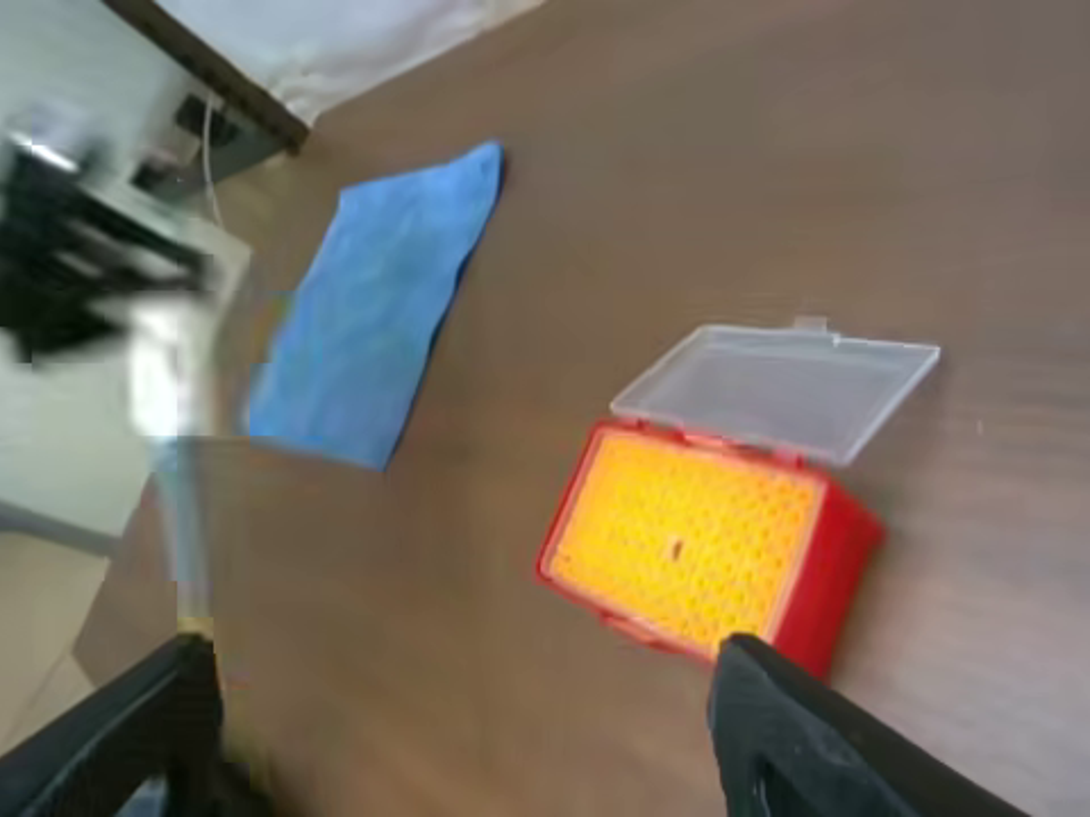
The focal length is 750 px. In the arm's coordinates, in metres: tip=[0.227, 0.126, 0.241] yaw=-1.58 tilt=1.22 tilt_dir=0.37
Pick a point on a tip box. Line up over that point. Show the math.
Tip box: at (707, 534)
Going straight down, the gripper lands at: (997, 801)
Error right in the image ≈ -0.061 m
Error up in the image ≈ 0.095 m
Image right, in the arm's axes = (cos(yaw), sin(yaw)) = (cos(-1.58), sin(-1.58)) = (-0.009, -1.000)
Image up, in the arm's axes = (-sin(yaw), cos(yaw)) = (1.000, -0.009)
Move = error right × image right + error up × image up = -0.061 × (-0.009, -1.000) + 0.095 × (1.000, -0.009) = (0.096, 0.060) m
Target = tip + move = (0.227, 0.126) + (0.096, 0.060) = (0.323, 0.186) m
Distance to move = √(0.096² + 0.060²) = 0.113 m
Lined up before the move (within 0.02 m)? 0.113 ≥ 0.02, so no
